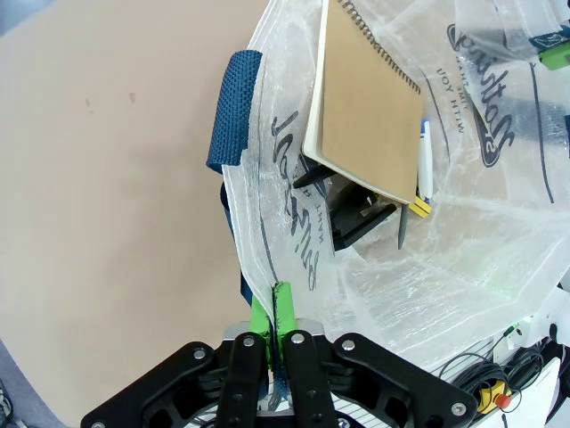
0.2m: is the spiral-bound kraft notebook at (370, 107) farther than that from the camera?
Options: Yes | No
Yes
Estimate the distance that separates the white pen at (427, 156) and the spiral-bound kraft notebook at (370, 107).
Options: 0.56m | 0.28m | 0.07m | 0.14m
0.14m
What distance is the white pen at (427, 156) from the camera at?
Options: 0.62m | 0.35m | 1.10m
0.35m
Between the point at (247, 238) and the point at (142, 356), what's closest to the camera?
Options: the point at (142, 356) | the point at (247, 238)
the point at (247, 238)
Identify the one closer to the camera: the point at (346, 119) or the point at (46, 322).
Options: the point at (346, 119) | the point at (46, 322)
the point at (346, 119)
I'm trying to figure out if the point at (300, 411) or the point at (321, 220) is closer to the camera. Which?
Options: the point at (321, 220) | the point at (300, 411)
the point at (300, 411)
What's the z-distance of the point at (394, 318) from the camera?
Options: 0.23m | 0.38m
0.23m
